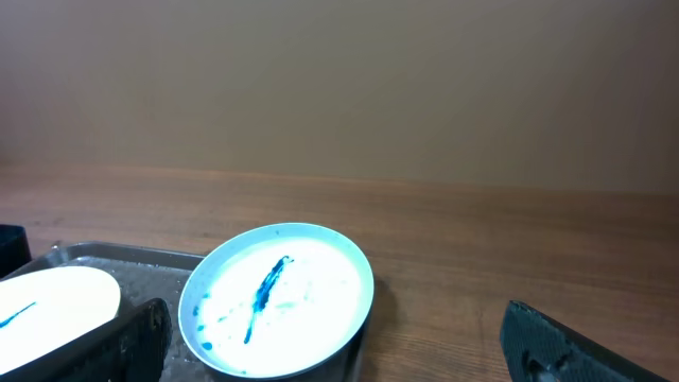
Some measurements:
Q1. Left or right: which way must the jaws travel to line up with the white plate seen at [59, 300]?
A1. left

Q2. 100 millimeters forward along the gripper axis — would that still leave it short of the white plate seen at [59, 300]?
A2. yes

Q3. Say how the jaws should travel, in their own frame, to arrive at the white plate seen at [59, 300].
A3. 293 millimeters left, then 184 millimeters down, then 204 millimeters forward

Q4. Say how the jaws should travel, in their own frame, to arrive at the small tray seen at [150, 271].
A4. 222 millimeters left, then 184 millimeters down, then 254 millimeters forward

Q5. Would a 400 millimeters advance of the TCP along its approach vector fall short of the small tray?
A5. no

